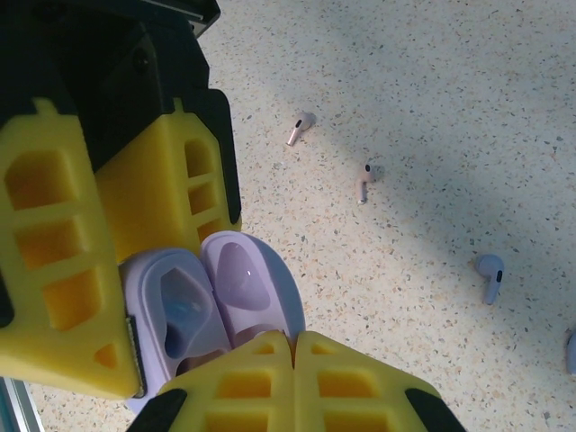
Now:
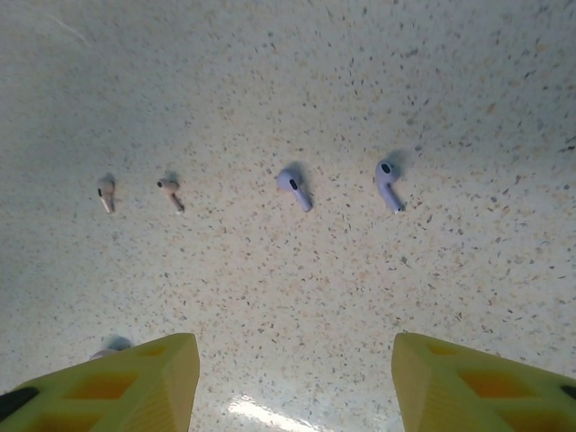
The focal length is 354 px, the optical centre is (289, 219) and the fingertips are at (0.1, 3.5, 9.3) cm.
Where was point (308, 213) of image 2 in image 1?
[484, 305]
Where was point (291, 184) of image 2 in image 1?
[497, 274]
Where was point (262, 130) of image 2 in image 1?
[491, 205]
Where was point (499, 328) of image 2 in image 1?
out of view
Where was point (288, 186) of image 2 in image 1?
[490, 273]
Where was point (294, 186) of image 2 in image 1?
[498, 278]
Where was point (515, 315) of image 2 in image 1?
out of view
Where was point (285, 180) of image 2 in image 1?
[492, 266]
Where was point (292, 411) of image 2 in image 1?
out of view
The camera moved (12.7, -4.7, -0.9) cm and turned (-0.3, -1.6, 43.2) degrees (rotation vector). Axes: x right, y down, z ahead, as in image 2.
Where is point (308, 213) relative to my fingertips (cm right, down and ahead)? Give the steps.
Same point in image 1: (484, 305)
Lens distortion: small
With the camera's turn undone = (484, 305) rotated by (0.3, 1.6, -43.2) degrees = (502, 142)
Disparity in x = 502 - 308 = 194 px
Pixels from centre = 502 - 289 = 213 px
Depth = (focal length * move right - pixels from centre * move ahead) / disparity = (354 * 12.7 - 213 * (-0.9)) / 194 = (4495.8 - (-191.7)) / 194 = 4687.5 / 194 = 24.2 cm
Right of the camera = (x - centre x) * depth / focal length = (308 - 289) * 24.2 / 354 = 1.3 cm
Down from the camera = (y - centre y) * depth / focal length = (213 - 219) * 24.2 / 354 = -0.4 cm
Offset = (right, down, depth) - fingertips = (1.3, -0.4, 24.2) - (0.1, 3.5, 9.3) = (1.2, -3.9, 14.9) cm
If I closed now, would that point be between the fingertips? no
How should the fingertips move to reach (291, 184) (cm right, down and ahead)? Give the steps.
Same point in image 1: (497, 274)
Lens distortion: small
With the camera's turn undone = (497, 274) rotated by (0.3, 1.6, -43.2) degrees = (490, 110)
Disparity in x = 490 - 291 = 199 px
Pixels from centre = 490 - 289 = 201 px
Depth = (focal length * move right - pixels from centre * move ahead) / disparity = (354 * 12.7 - 201 * (-0.9)) / 199 = (4495.8 - (-180.9)) / 199 = 4676.7 / 199 = 23.5 cm
Right of the camera = (x - centre x) * depth / focal length = (291 - 289) * 23.5 / 354 = 0.1 cm
Down from the camera = (y - centre y) * depth / focal length = (184 - 219) * 23.5 / 354 = -2.3 cm
Offset = (right, down, depth) - fingertips = (0.1, -2.3, 23.5) - (0.1, 3.5, 9.3) = (0.0, -5.8, 14.2) cm
If I closed now, would that point be between the fingertips? no
